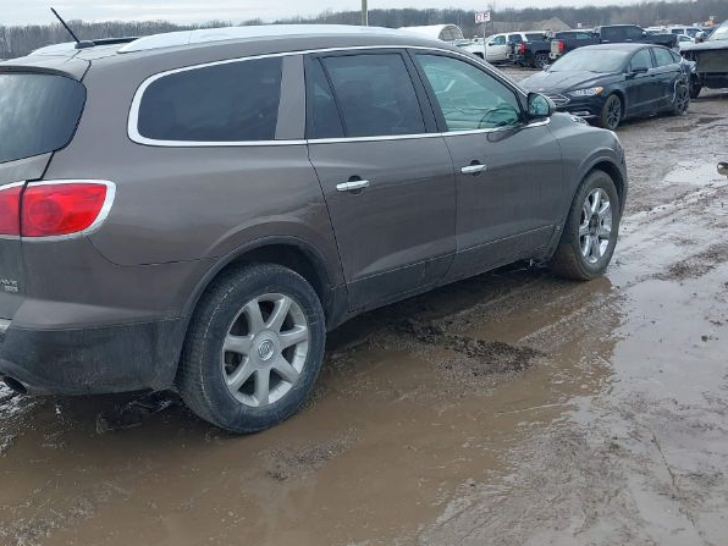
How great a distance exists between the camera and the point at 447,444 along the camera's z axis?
153 inches

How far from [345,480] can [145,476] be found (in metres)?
0.86

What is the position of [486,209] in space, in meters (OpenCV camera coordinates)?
(0.73, -0.38, 5.09)

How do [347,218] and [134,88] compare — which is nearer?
[134,88]

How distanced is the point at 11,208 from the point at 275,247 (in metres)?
1.22

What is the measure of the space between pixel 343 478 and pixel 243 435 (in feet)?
1.97

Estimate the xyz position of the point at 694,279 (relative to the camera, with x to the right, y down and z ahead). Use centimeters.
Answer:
(240, 4, 630)

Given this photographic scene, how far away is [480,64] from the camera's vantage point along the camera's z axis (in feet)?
17.6

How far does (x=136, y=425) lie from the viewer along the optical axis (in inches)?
160

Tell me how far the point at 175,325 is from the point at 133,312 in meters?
0.20

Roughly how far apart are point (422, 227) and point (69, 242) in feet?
6.71

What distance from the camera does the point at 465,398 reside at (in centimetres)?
433

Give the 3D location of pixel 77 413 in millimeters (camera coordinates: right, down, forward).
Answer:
(-1458, 716, 4218)

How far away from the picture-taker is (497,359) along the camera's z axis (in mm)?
4821

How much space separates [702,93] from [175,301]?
69.7 ft

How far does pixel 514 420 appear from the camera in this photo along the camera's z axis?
161 inches

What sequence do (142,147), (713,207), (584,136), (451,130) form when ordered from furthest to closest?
(713,207) > (584,136) > (451,130) > (142,147)

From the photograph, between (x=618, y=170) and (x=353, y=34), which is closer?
(x=353, y=34)

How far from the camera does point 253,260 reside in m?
3.88

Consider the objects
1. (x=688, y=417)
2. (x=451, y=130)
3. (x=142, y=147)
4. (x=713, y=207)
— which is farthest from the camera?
(x=713, y=207)

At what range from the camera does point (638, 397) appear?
14.3 feet

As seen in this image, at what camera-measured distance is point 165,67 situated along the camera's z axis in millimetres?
3672
